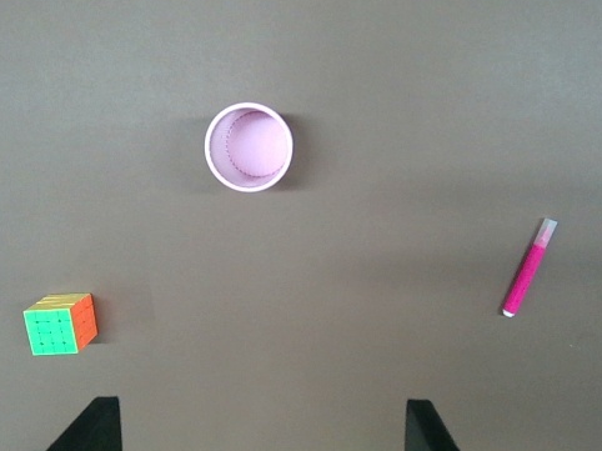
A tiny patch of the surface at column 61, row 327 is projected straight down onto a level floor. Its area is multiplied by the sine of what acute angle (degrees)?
90

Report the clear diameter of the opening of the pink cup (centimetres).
8.1

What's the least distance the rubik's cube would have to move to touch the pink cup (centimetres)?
24.6

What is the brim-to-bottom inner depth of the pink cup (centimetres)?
9.3

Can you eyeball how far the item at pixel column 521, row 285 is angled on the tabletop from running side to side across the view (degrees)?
71

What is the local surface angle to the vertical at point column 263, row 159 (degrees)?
87

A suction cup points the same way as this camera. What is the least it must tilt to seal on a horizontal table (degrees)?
11

